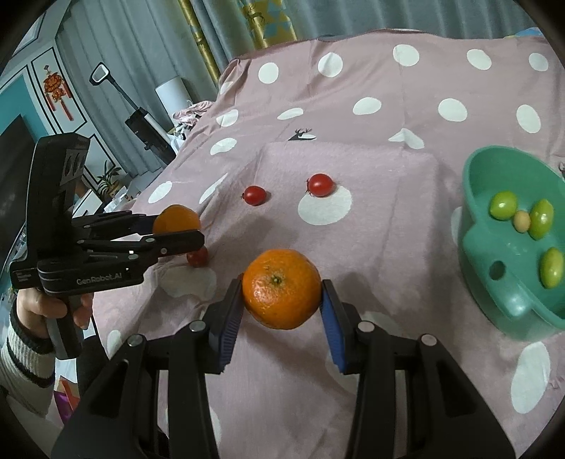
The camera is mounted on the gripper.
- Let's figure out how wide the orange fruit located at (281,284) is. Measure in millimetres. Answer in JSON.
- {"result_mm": 40}
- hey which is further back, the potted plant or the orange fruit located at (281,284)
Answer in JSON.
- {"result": "potted plant"}
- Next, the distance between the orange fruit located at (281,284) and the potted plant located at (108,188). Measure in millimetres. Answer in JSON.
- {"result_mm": 2443}
